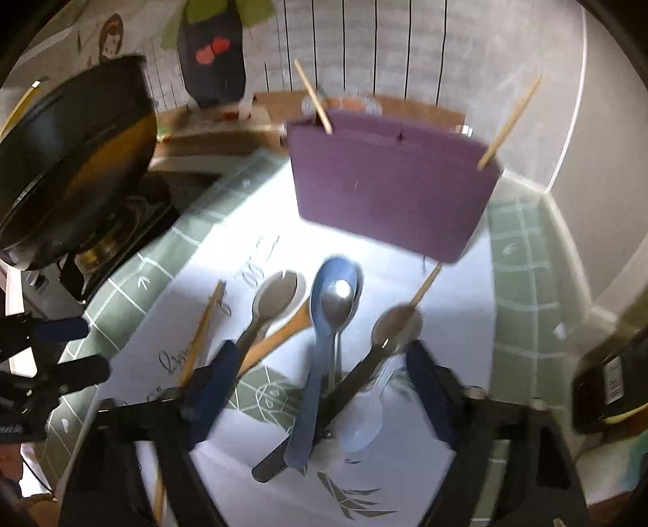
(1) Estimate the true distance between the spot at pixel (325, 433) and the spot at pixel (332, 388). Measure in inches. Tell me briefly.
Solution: Around 1.2 in.
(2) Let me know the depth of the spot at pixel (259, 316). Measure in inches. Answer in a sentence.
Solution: The spot at pixel (259, 316) sits about 7.6 in away.
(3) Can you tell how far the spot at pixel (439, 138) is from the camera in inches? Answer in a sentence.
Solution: That's 7.9 in.
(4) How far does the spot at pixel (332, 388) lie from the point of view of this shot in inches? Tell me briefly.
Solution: 5.8 in or so.
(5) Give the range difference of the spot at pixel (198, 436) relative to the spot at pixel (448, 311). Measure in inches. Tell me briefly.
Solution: Something like -5.0 in.
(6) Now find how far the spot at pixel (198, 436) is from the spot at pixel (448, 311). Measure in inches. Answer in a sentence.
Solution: My estimate is 7.7 in.
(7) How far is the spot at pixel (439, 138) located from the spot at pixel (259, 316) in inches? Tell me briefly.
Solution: About 9.3 in, straight-line.
